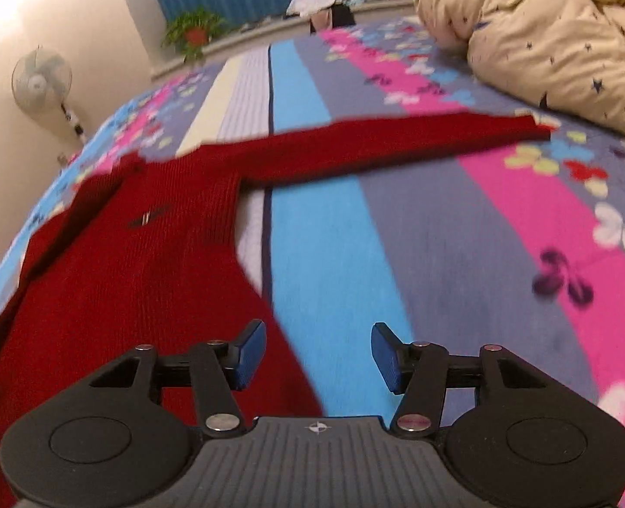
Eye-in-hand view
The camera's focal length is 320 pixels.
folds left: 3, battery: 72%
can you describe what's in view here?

a dark red long-sleeved garment is spread out on a bed with a colorful striped and floral sheet. a black two-fingered gripper is at the bottom, and a beige star-print bundle sits at the upper right. a white fan and a potted plant are in the background.

Which one is more distant from the lens: the surface at (314, 15) or the surface at (413, 208)?

The surface at (314, 15).

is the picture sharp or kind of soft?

it's a bit soft and grainy, but everything main is still easy to make out.

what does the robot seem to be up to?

probably folding a red garment

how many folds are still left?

3 folds

